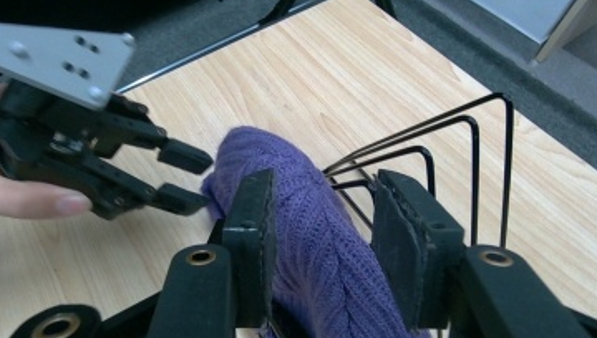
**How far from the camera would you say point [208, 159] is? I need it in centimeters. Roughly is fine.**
Approximately 29 cm

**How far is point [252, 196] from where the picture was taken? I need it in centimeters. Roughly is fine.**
Approximately 9 cm

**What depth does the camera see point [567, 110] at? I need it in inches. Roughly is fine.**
Approximately 46 in

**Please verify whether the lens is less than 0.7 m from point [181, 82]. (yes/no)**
Yes

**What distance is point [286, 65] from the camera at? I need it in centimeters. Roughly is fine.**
Approximately 44 cm

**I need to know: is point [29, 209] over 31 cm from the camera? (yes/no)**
No

